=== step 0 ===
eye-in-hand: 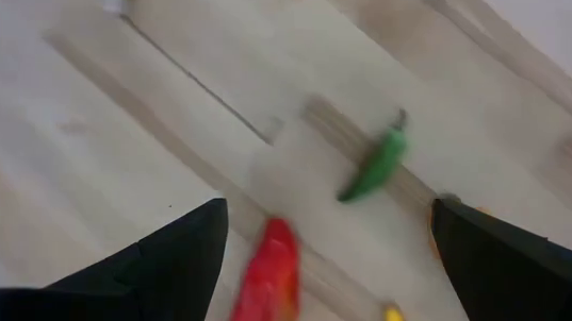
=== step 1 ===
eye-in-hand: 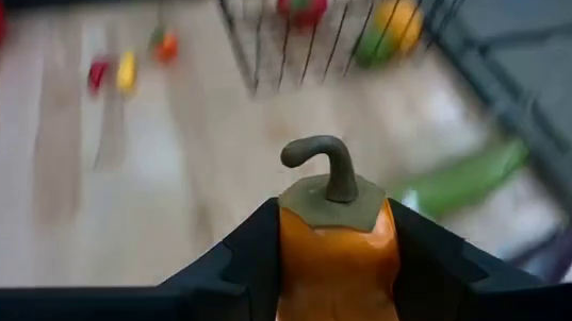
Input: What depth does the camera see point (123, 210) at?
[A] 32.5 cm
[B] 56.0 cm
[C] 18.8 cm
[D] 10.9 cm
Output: A
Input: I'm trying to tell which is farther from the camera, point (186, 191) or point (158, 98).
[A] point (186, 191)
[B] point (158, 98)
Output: B
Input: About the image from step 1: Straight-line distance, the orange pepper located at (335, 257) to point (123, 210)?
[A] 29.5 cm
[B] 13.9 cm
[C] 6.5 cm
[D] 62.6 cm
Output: A
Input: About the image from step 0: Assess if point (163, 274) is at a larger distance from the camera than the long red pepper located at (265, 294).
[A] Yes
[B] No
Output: B
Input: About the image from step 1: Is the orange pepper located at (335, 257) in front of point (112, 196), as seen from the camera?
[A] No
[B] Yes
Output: B
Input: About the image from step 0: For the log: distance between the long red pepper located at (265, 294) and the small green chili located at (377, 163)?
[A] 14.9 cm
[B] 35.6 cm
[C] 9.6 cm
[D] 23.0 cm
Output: C
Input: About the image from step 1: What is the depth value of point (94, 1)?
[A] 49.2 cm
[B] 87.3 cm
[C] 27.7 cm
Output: A
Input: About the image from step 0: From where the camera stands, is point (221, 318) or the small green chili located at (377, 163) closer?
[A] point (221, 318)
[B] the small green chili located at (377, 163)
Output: B
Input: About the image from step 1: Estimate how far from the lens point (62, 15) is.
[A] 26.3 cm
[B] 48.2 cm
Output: B
